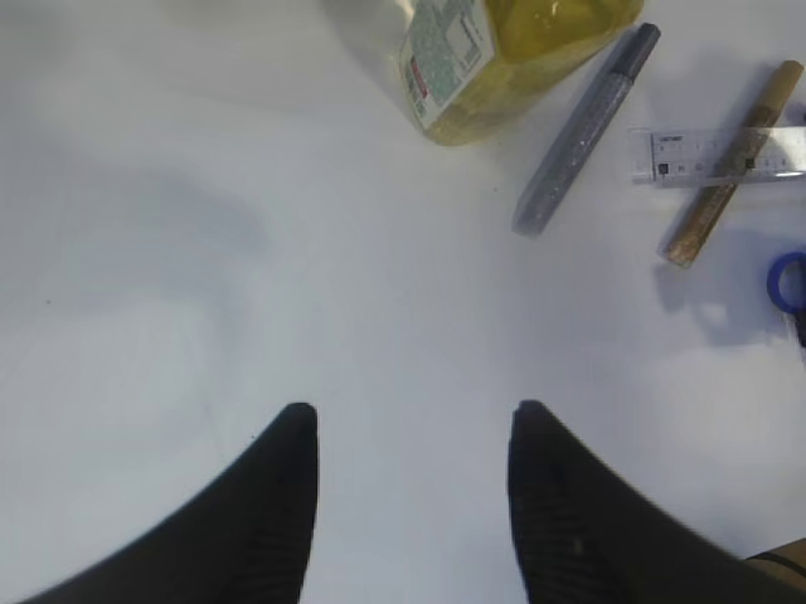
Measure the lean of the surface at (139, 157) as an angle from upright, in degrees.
90°
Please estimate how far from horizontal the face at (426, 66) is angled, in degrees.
89°
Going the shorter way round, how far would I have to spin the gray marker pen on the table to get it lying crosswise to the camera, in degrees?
58°
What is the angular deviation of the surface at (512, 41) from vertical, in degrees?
47°
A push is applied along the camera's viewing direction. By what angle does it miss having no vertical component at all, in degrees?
81°
